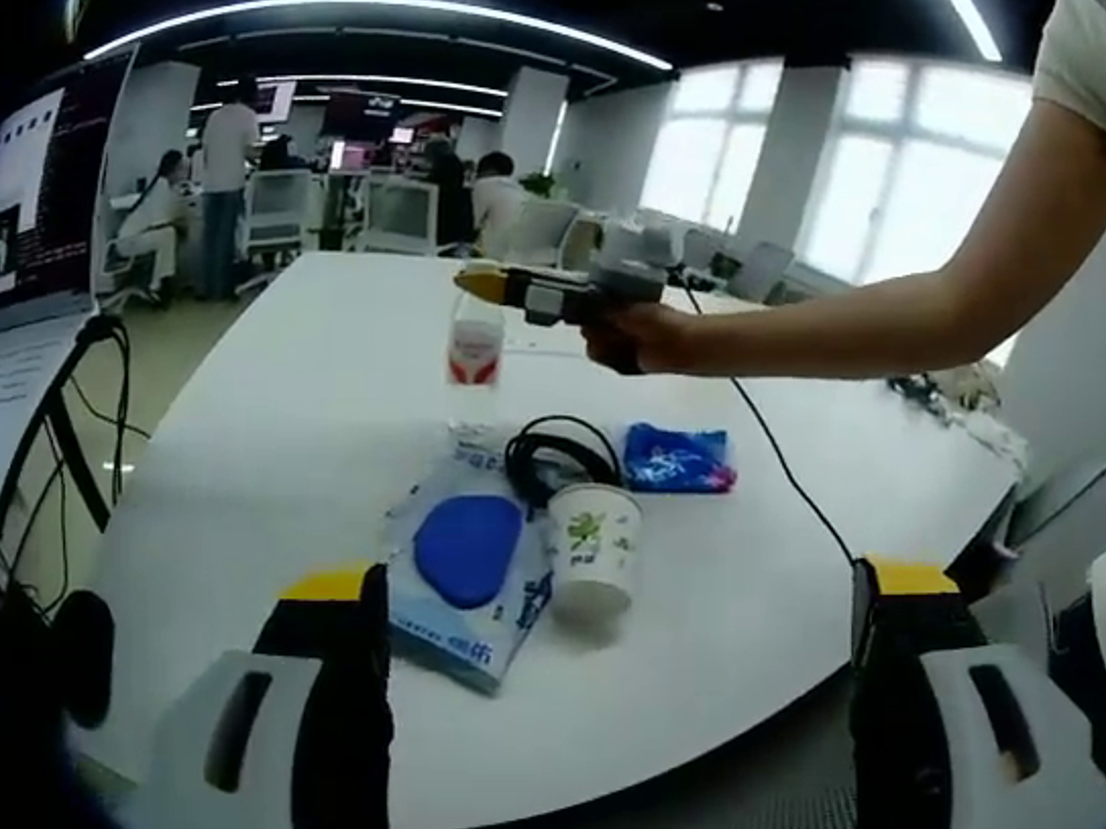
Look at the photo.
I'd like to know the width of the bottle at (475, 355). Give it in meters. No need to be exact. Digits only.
0.05

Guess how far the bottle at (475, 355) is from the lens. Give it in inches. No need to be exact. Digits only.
15

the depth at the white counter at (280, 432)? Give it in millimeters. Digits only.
338

